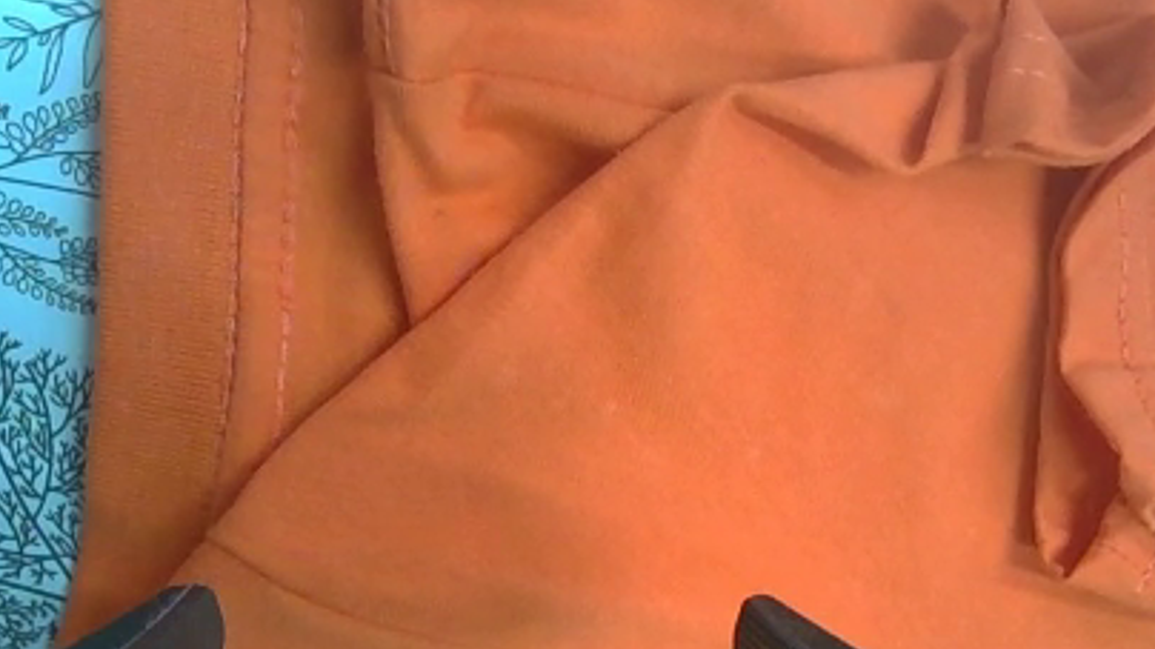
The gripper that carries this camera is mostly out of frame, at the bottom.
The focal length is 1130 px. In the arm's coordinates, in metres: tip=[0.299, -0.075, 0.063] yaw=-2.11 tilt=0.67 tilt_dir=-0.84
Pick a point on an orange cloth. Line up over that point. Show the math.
Orange cloth: pixel (667, 204)
Going straight down, the gripper lands at: (422, 549)
Offset right in the image ≈ 0.038 m
Offset up in the image ≈ 0.054 m
Image right, in the arm's axes = (cos(yaw), sin(yaw)) = (cos(-2.11), sin(-2.11)) = (-0.513, -0.858)
Image up, in the arm's axes = (-sin(yaw), cos(yaw)) = (0.858, -0.513)
Move = offset right · image right + offset up · image up = 0.038 · (-0.513, -0.858) + 0.054 · (0.858, -0.513) = (0.027, -0.060) m
Goal = tip + move = (0.299, -0.075) + (0.027, -0.060) = (0.326, -0.135) m
Length of the move = √(0.027² + (-0.060)²) = 0.066 m
Lined up before the move (within 0.02 m)? 0.066 ≥ 0.02, so no
